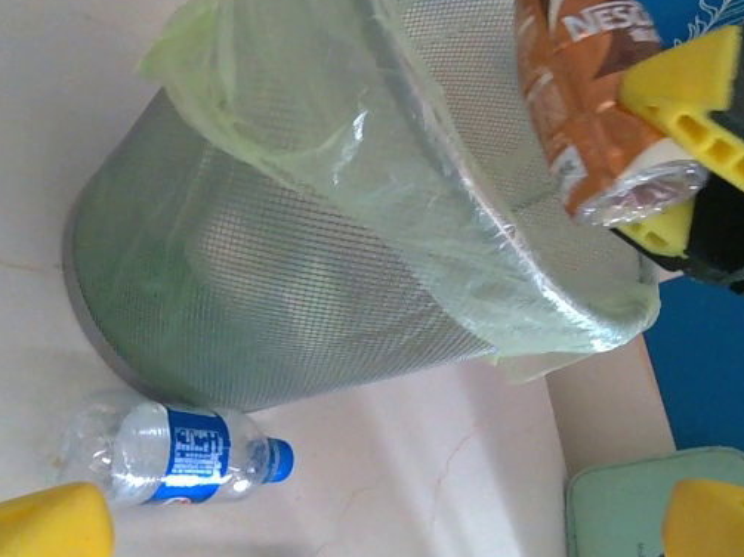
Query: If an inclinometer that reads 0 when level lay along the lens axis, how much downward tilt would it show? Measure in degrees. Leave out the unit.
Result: 36
